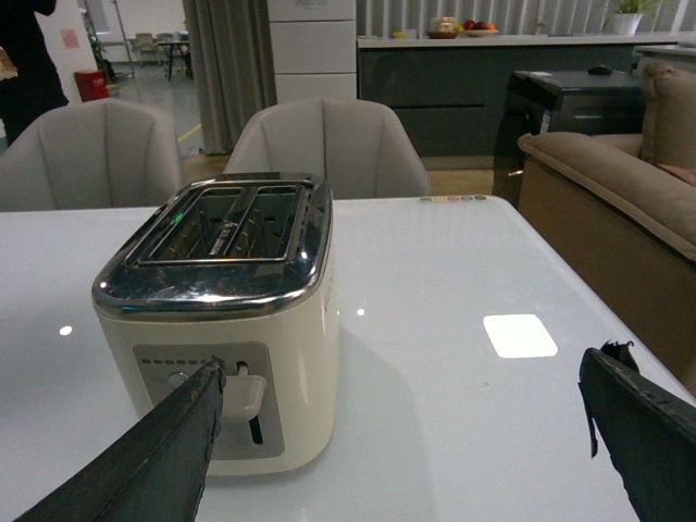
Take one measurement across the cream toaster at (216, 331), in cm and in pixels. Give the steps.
Physical size: about 26.8 cm
Endpoints: (208, 180), (224, 475)
Size in the image = sqrt((224 - 208)^2 + (475 - 180)^2) = 295 px
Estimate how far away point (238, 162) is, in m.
0.93
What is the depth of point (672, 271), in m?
0.99
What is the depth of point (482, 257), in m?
0.67
